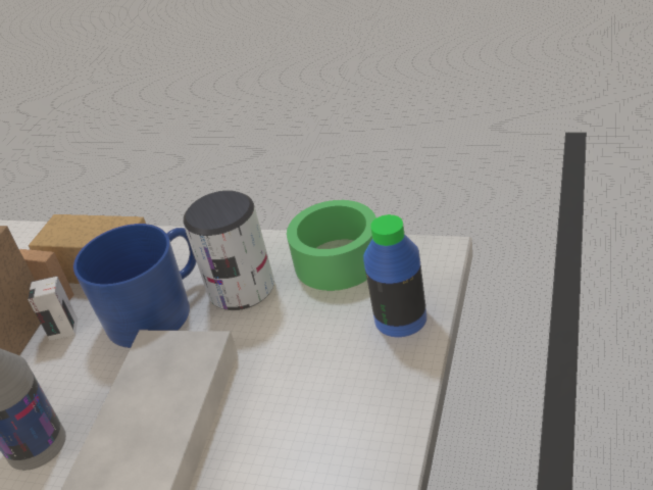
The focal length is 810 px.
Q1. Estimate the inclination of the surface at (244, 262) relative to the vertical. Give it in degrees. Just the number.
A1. 0

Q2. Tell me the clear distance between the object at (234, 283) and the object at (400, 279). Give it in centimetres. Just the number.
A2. 12

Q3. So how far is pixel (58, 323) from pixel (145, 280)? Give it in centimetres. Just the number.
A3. 13

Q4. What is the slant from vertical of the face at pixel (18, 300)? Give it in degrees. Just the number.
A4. 0

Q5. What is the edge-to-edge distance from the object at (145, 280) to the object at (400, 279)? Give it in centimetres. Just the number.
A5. 20

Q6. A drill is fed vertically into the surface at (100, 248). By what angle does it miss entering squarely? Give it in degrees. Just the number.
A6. 89

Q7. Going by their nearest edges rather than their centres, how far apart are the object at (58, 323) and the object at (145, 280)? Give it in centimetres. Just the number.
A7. 3

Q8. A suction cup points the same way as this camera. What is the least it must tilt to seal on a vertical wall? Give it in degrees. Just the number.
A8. 38

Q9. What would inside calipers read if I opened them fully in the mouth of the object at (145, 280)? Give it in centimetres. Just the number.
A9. 9

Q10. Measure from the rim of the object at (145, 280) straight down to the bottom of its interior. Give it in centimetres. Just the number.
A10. 8

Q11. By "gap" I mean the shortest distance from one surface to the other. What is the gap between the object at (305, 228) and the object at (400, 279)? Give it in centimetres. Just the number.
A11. 4

